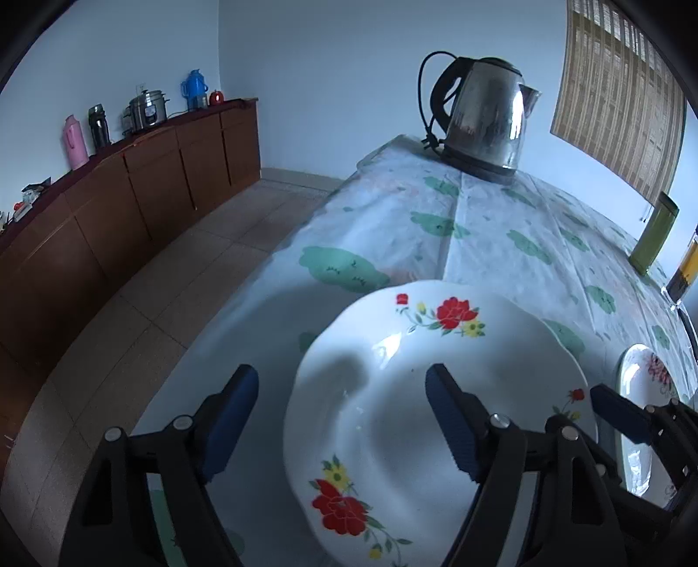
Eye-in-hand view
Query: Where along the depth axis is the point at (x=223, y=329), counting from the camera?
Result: It's about 6.4 in away.
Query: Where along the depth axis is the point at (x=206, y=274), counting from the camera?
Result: It's about 52.5 in away.
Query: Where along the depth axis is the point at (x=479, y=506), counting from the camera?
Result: It's about 1.6 in away.
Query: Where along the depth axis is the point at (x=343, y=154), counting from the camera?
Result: It's about 69.9 in away.
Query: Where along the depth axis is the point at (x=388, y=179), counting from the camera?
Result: It's about 13.4 in away.
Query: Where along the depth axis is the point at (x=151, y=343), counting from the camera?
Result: It's about 40.1 in away.
